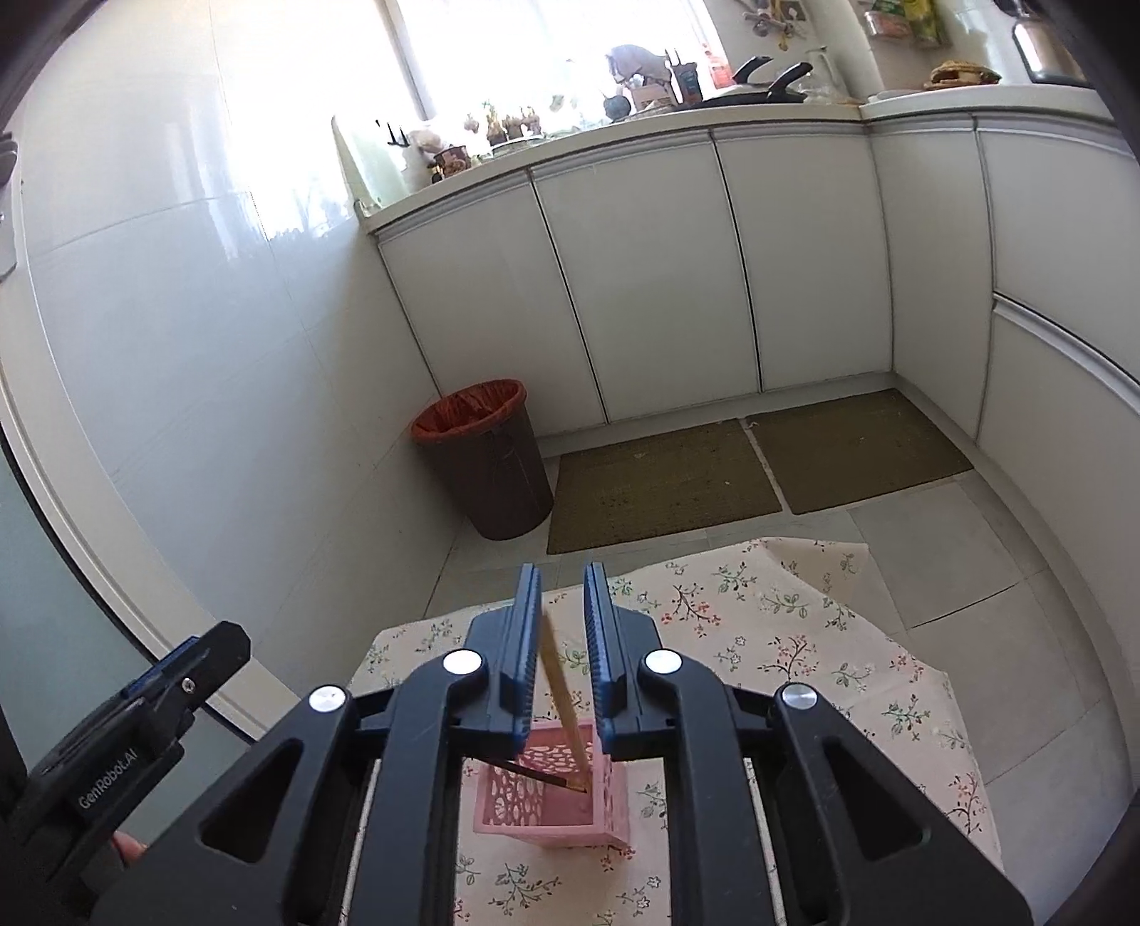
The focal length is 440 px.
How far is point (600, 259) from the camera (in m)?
0.87
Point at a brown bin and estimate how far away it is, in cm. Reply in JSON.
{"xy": [477, 435], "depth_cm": 83.0}
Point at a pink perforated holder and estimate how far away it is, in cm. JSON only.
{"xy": [512, 805], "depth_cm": 22.4}
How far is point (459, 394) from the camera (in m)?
1.02
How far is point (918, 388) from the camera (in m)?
0.83
